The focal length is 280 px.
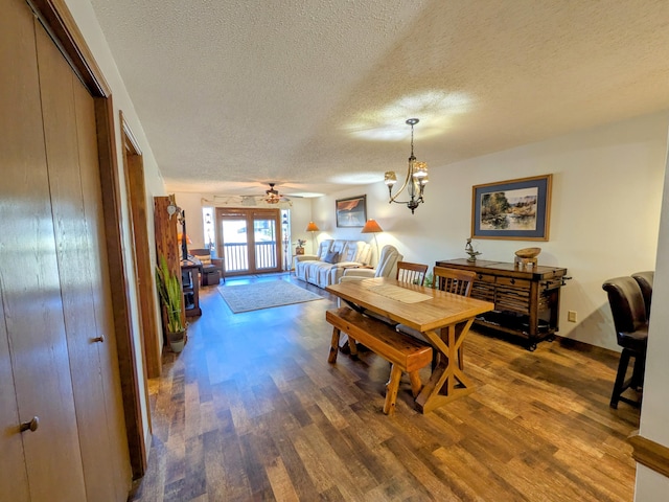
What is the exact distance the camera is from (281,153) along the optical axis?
3363 mm

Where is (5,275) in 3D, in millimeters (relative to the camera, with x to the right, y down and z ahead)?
(-723, 54, 607)

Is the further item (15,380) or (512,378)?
(512,378)

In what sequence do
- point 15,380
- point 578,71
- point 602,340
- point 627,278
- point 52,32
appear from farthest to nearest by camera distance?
point 602,340 > point 627,278 > point 578,71 > point 52,32 > point 15,380

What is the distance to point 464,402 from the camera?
2117 millimetres

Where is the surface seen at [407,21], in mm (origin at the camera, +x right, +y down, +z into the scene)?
(332, -1047, 1260)

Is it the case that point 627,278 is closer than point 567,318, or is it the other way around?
point 627,278

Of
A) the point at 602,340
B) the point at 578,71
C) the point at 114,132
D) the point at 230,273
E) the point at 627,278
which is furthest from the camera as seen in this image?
the point at 230,273

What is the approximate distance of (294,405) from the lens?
208 cm

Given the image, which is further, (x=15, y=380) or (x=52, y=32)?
(x=52, y=32)

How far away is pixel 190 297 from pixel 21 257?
404 centimetres

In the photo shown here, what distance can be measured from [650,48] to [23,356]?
290cm

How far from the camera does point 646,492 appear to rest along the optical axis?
70cm

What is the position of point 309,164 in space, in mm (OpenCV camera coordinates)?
(-353, -1241, 3971)

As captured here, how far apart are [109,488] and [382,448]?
1.35 m

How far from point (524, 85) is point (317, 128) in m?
1.60

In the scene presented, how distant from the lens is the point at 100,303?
1.20 m

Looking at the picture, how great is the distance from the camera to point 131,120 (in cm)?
195

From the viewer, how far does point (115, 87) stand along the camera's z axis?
151cm

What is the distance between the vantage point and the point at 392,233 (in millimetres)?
5406

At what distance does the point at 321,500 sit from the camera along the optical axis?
1.37m

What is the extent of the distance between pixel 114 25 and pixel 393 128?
2.08 m

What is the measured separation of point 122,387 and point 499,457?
2101mm
